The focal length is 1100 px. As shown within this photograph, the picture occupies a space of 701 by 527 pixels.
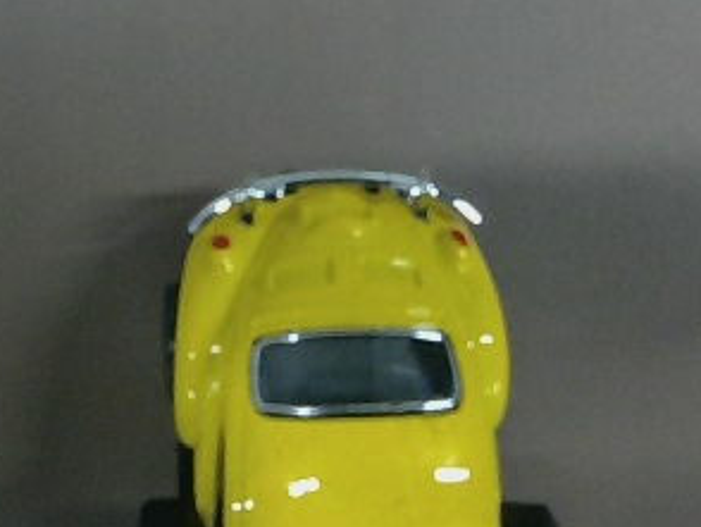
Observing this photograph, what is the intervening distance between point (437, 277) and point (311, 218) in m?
0.019

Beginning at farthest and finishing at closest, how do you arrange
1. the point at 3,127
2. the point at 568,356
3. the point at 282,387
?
the point at 568,356
the point at 3,127
the point at 282,387

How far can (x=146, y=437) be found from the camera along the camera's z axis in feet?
0.614

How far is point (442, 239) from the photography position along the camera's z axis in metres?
0.150

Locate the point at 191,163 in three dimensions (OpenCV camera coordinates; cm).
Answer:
(-2.6, -1.6, 17.7)

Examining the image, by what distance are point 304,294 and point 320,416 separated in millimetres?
16

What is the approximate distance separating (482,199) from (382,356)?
54mm

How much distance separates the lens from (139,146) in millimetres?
175

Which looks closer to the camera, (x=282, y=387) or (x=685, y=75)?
(x=282, y=387)

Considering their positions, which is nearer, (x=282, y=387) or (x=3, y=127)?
(x=282, y=387)

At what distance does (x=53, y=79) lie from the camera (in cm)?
17.1

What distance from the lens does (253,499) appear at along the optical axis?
5.48 inches

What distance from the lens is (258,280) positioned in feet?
0.480

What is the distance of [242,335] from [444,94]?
6.1cm

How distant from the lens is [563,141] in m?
0.187

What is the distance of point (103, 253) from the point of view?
17.8 cm

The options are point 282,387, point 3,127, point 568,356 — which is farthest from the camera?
point 568,356

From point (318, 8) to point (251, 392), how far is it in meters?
0.067

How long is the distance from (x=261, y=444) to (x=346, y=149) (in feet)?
0.194

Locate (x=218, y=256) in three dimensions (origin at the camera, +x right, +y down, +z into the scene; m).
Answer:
(-0.018, -0.001, 0.148)

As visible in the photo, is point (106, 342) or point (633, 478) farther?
point (633, 478)

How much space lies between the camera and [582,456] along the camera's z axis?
0.202 m

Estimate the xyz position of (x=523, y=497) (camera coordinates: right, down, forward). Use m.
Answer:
(0.030, 0.041, 0.202)
